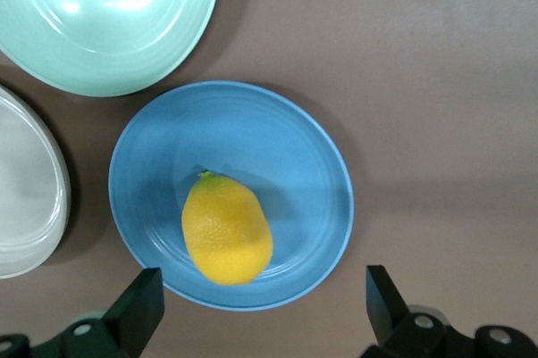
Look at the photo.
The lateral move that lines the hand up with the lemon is 1.2 inches to the left.
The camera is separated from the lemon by 9.3 inches.
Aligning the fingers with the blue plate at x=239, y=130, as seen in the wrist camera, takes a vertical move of 2.3 inches up.
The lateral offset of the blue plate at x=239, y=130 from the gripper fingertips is 1.0 inches to the left.
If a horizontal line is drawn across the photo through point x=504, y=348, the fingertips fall above it.
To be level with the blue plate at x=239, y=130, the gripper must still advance 4.4 inches.
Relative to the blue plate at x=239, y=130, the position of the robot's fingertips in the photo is lower.
